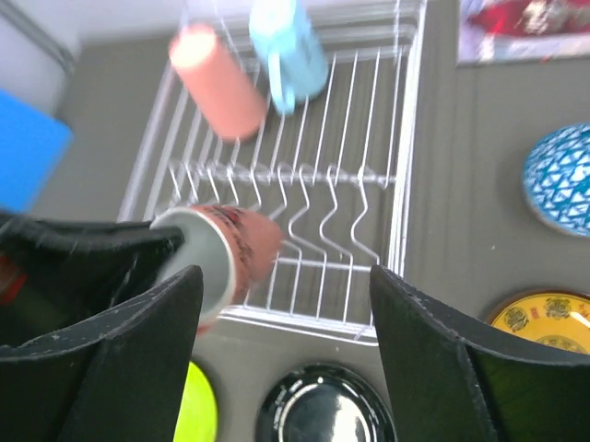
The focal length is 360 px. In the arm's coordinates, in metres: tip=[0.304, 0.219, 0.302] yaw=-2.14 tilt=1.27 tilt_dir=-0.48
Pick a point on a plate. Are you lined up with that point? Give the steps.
Plate: pixel (323, 402)
Where the gripper would land, going straight down: (362, 333)
Gap right in the image ≈ -0.047 m
Gap up in the image ≈ -0.070 m
Image right, in the arm's axes = (cos(yaw), sin(yaw)) = (cos(-2.14), sin(-2.14)) = (-0.539, -0.842)
Image up, in the arm's axes = (-sin(yaw), cos(yaw)) = (0.842, -0.539)
Move = gap right * image right + gap up * image up = -0.047 * (-0.539, -0.842) + (-0.070) * (0.842, -0.539) = (-0.034, 0.077) m
New position = tip + move = (0.304, 0.219) + (-0.034, 0.077) = (0.270, 0.296) m
Distance to move = sqrt((-0.034)^2 + 0.077^2) = 0.084 m
Lined up (within 0.02 m)? 0.084 >= 0.02, so no
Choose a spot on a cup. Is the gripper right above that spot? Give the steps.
Cup: pixel (234, 243)
Where the gripper would land, going straight down: (362, 333)
Gap right in the image ≈ -0.041 m
Gap up in the image ≈ 0.029 m
Image right, in the arm's axes = (cos(yaw), sin(yaw)) = (cos(-2.14), sin(-2.14)) = (-0.539, -0.842)
Image up, in the arm's axes = (-sin(yaw), cos(yaw)) = (0.842, -0.539)
Move = gap right * image right + gap up * image up = -0.041 * (-0.539, -0.842) + 0.029 * (0.842, -0.539) = (0.047, 0.019) m
New position = tip + move = (0.304, 0.219) + (0.047, 0.019) = (0.351, 0.238) m
Distance to move = sqrt(0.047^2 + 0.019^2) = 0.051 m
Lined up (within 0.02 m)? 0.051 >= 0.02, so no
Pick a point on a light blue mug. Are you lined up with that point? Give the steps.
Light blue mug: pixel (286, 41)
Where the gripper would land, going straight down: (362, 333)
Gap right in the image ≈ -0.052 m
Gap up in the image ≈ 0.317 m
Image right, in the arm's axes = (cos(yaw), sin(yaw)) = (cos(-2.14), sin(-2.14)) = (-0.539, -0.842)
Image up, in the arm's axes = (-sin(yaw), cos(yaw)) = (0.842, -0.539)
Move = gap right * image right + gap up * image up = -0.052 * (-0.539, -0.842) + 0.317 * (0.842, -0.539) = (0.295, -0.127) m
New position = tip + move = (0.304, 0.219) + (0.295, -0.127) = (0.599, 0.092) m
Distance to move = sqrt(0.295^2 + (-0.127)^2) = 0.321 m
Lined up (within 0.02 m)? 0.321 >= 0.02, so no
